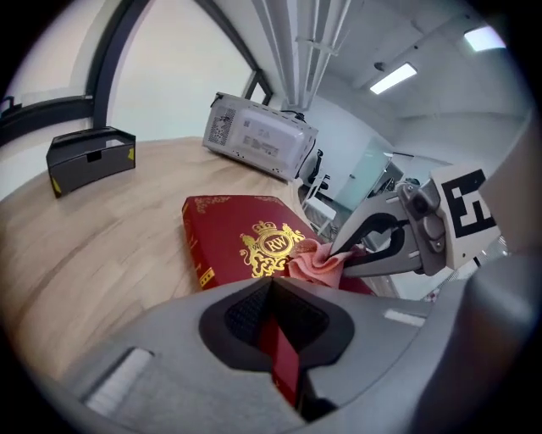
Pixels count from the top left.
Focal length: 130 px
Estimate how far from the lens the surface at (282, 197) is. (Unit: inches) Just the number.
16.4
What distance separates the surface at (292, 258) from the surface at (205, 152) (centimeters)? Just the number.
58.0
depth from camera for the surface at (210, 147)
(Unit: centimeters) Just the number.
48.7
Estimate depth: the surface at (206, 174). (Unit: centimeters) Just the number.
33.5
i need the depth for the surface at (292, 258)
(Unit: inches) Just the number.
5.8
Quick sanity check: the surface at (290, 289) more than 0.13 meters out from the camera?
No
